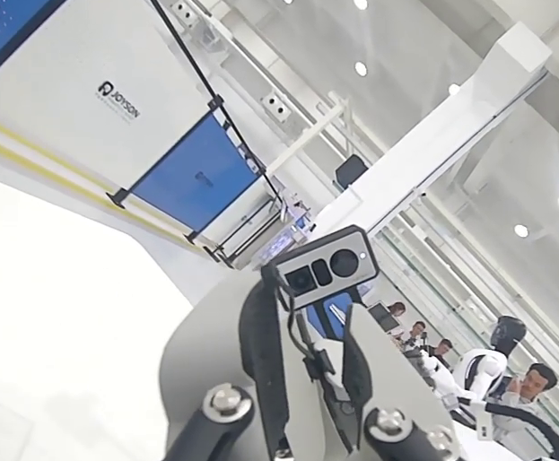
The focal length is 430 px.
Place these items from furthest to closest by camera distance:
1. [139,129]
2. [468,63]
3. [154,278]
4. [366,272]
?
[468,63]
[139,129]
[154,278]
[366,272]

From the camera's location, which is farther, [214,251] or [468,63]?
[214,251]

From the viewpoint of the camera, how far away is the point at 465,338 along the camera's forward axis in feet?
17.756

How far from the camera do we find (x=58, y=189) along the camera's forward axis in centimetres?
278.6

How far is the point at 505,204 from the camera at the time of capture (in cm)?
525.9

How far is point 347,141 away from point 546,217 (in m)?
2.562

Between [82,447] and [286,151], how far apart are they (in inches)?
208.40

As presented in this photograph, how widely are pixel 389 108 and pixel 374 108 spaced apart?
0.741 ft

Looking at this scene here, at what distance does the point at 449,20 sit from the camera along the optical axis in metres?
4.444

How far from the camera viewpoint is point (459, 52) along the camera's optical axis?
440.3cm

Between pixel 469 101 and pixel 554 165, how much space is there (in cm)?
146.3

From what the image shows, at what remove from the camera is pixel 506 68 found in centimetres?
380.8

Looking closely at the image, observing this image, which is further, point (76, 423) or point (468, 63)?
point (468, 63)

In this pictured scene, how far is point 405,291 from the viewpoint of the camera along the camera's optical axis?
226.25 inches

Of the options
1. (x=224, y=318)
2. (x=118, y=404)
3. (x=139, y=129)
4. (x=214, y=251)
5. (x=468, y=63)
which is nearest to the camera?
(x=224, y=318)

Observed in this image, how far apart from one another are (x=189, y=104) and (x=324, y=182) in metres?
2.653

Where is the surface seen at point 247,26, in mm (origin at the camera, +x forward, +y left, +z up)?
(5954, 398, 2552)

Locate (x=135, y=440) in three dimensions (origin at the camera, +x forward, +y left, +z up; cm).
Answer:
(31.5, 11.2, -16.1)

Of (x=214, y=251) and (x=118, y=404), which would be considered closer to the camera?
(x=118, y=404)

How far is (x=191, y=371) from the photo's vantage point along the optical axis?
3.78 inches

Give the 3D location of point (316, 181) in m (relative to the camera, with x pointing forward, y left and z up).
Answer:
(5.657, -0.480, 0.612)

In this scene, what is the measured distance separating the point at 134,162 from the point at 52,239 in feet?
9.909

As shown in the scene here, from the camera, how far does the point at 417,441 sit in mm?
76
